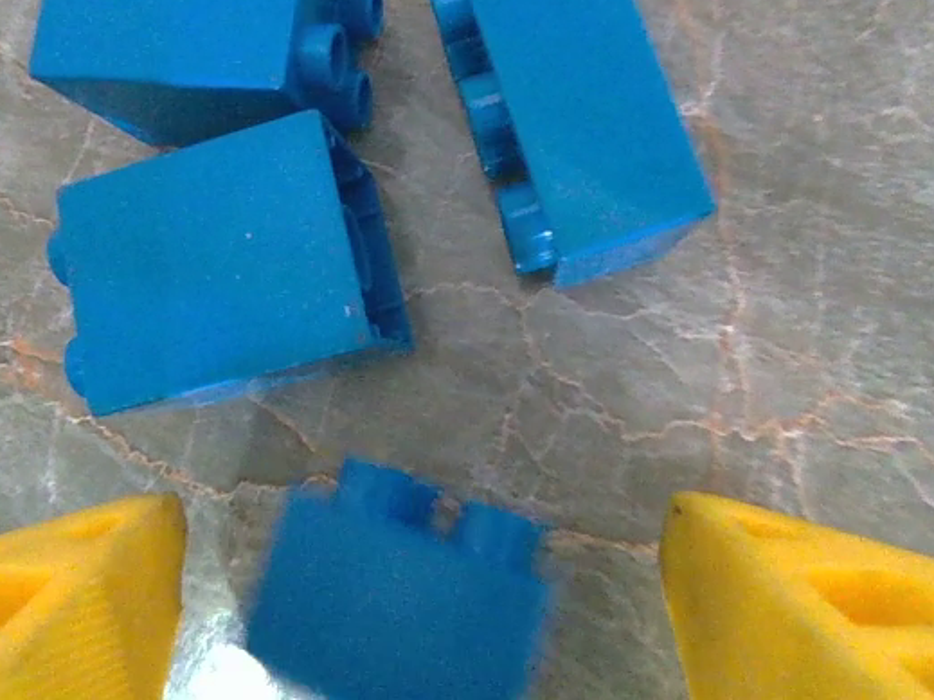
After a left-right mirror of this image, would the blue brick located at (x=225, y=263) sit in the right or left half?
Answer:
right
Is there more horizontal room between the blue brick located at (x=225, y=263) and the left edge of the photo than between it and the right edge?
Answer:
no
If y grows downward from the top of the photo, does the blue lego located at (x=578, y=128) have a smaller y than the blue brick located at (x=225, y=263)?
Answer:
yes
